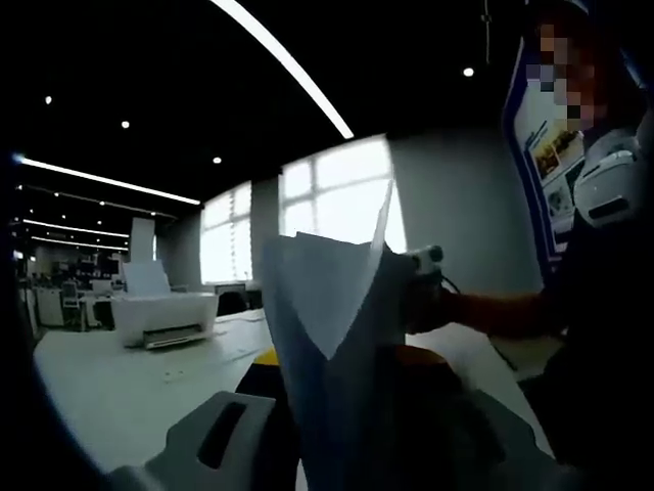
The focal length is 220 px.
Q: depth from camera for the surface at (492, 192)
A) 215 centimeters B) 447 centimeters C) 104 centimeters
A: A) 215 centimeters
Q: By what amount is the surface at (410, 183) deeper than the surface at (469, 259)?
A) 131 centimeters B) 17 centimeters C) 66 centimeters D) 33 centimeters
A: D) 33 centimeters
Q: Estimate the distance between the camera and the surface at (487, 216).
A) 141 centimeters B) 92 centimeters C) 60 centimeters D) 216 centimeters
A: D) 216 centimeters
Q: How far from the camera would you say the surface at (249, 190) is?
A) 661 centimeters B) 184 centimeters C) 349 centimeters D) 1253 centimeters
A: C) 349 centimeters
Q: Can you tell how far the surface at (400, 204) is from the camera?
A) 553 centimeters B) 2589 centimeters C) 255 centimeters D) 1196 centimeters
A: C) 255 centimeters
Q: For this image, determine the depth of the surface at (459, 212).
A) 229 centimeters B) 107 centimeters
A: A) 229 centimeters
